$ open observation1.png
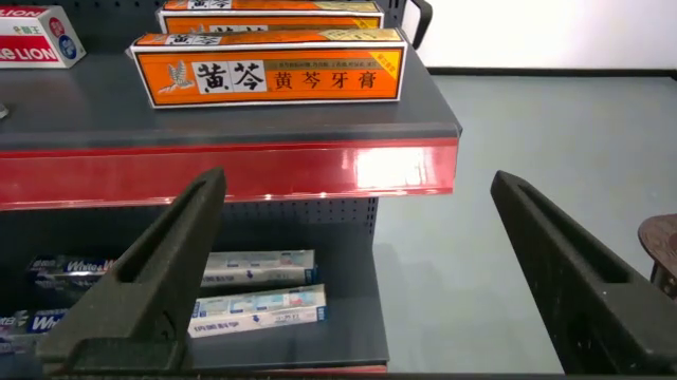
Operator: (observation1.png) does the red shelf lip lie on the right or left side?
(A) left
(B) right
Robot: (A) left
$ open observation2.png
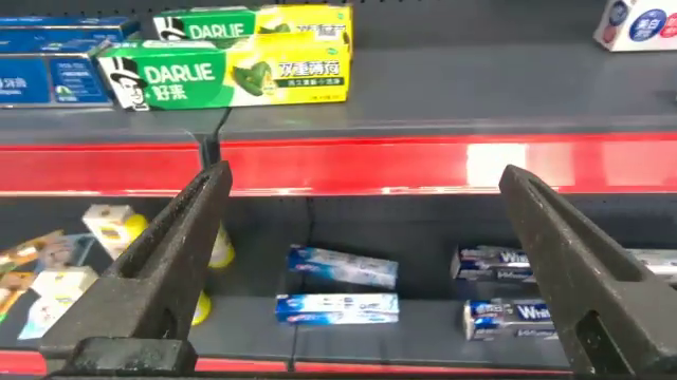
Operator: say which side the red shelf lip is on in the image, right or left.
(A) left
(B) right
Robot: (B) right
